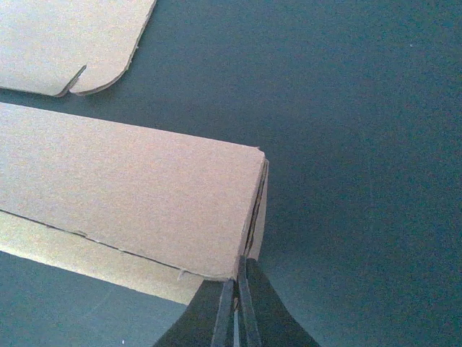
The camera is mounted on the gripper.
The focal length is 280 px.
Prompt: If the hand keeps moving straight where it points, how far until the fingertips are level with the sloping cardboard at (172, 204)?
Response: 1.2 cm

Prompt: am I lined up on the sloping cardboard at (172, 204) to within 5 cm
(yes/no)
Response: yes

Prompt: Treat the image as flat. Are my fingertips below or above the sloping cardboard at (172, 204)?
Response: below

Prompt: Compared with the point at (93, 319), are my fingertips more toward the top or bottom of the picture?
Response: top

